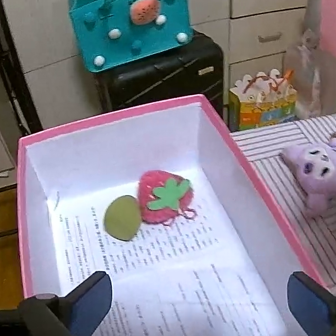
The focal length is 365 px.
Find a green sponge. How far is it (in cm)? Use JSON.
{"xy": [122, 217], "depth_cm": 37.5}
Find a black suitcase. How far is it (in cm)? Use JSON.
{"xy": [163, 76], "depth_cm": 91.7}
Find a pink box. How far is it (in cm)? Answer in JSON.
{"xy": [282, 224], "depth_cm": 27.9}
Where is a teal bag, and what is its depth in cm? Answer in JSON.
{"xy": [134, 20], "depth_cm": 77.9}
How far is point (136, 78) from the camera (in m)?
0.889
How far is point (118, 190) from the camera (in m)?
0.431
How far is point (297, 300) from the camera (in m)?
0.136
